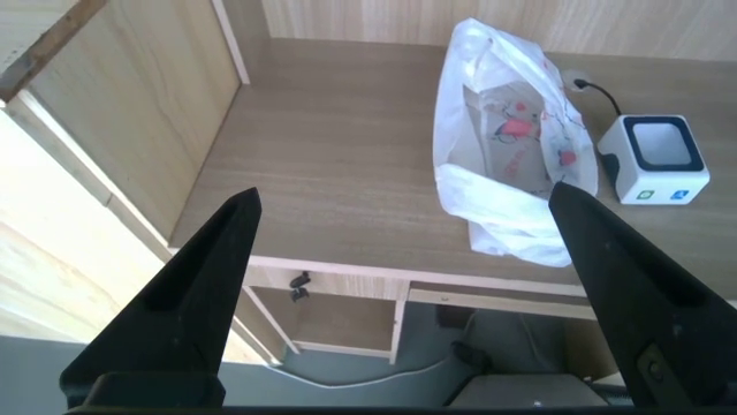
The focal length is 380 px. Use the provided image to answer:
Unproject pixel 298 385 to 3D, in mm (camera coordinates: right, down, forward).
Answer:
(-192, 476, 1084)

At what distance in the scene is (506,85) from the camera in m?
0.610

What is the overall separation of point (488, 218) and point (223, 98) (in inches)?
18.08

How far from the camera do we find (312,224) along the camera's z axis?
1.681 feet

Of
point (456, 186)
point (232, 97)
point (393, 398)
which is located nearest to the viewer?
point (456, 186)

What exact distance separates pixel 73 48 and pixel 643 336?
1.440 ft

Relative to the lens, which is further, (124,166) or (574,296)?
(574,296)

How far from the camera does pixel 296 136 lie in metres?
0.602

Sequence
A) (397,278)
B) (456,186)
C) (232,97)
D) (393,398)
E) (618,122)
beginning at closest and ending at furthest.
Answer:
(456,186)
(397,278)
(618,122)
(232,97)
(393,398)

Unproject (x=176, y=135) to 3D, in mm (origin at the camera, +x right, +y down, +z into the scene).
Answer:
(-248, -106, 499)

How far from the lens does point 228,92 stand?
63.1 centimetres

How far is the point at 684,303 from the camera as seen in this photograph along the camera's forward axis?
8.2cm

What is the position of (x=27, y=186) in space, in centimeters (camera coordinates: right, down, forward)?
(-33.4, -3.1, 37.6)

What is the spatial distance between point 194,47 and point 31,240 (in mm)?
323

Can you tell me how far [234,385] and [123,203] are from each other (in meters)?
0.843

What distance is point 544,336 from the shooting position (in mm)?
1131

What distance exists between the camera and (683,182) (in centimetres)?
49.1

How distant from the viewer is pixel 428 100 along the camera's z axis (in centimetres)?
64.7

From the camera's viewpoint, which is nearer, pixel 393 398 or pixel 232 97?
pixel 232 97

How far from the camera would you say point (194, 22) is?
0.512 meters

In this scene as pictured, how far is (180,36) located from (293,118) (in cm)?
19.5

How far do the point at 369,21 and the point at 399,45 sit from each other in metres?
0.073

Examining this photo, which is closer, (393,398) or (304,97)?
(304,97)
